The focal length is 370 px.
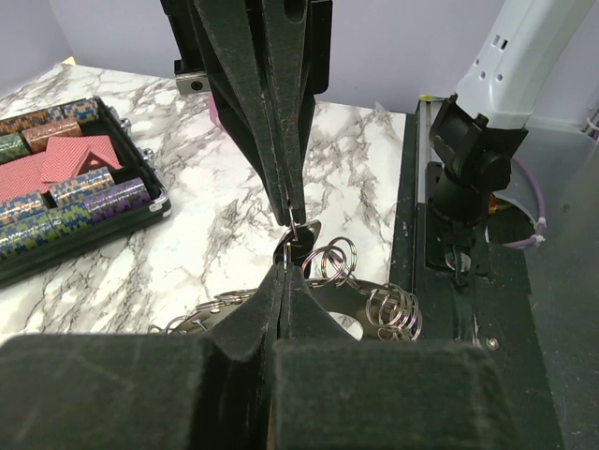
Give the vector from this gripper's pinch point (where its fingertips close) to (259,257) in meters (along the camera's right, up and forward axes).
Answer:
(-0.042, -0.013, 0.271)

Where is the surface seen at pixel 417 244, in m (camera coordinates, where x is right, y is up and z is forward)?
(0.139, -0.018, 0.440)

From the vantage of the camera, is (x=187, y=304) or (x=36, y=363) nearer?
(x=36, y=363)

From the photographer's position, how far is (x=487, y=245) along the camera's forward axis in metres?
0.437

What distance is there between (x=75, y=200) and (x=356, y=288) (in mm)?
332

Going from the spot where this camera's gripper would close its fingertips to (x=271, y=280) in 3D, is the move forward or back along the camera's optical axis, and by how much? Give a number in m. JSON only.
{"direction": "back", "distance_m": 0.023}

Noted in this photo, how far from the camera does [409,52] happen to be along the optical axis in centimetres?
63.2

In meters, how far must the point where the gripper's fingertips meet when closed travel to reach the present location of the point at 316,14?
0.115

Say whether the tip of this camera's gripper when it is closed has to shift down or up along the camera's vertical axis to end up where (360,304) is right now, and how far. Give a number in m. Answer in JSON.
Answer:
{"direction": "down", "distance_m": 0.054}

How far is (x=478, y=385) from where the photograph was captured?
0.031 m

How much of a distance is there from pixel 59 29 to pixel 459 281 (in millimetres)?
887

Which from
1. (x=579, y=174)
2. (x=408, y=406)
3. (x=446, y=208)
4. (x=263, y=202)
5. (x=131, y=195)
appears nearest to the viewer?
(x=408, y=406)

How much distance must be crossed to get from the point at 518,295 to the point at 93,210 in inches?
18.67

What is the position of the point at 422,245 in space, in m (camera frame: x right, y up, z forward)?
(0.145, -0.019, 0.439)

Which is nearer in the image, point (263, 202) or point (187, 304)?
point (187, 304)

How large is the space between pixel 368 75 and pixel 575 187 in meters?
0.383

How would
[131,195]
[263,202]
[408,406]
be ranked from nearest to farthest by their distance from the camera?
[408,406] < [131,195] < [263,202]

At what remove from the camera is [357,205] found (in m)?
0.484

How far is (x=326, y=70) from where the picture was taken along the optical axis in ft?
0.620

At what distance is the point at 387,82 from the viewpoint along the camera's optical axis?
677mm

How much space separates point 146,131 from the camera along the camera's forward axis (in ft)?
1.928

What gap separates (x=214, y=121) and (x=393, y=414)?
0.624 m

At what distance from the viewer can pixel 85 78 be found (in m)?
0.708

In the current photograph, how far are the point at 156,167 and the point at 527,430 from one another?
52.3 cm

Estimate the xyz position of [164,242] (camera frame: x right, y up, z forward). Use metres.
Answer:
(-0.162, -0.015, 0.430)

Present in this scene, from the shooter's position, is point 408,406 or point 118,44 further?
point 118,44

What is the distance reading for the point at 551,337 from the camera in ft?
1.184
